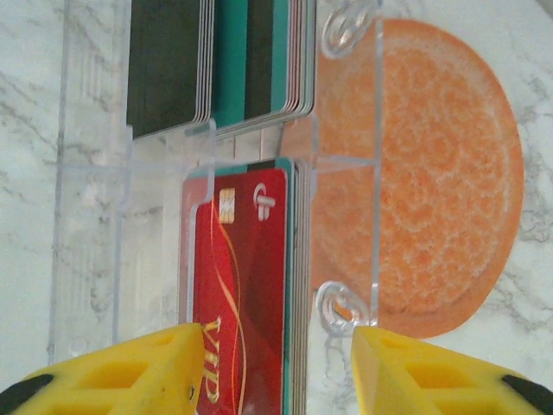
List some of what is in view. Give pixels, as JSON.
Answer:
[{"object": "clear plastic rack", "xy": [86, 216]}]

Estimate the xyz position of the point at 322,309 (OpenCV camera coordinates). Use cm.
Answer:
(2.8, 6.0, 20.7)

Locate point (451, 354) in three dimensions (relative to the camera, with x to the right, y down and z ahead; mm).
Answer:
(37, 31, 71)

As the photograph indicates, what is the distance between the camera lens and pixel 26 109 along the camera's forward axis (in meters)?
0.150

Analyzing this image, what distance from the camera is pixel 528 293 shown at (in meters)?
0.287

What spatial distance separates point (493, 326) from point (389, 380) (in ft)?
0.858

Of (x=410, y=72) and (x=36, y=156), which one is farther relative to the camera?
(x=410, y=72)

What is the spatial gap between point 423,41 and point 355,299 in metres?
0.183

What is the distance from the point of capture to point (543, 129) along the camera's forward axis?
29.8 centimetres

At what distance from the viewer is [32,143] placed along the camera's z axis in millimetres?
151

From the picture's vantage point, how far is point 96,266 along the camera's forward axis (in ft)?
0.527

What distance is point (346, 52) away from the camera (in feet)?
0.694

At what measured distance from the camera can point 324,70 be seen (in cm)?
20.4

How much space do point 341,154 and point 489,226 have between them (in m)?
0.141

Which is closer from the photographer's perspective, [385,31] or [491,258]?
[385,31]

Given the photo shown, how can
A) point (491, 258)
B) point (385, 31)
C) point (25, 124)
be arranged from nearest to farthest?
point (25, 124) < point (385, 31) < point (491, 258)

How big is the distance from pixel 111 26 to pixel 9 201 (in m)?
0.094

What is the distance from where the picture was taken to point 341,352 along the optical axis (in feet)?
0.698
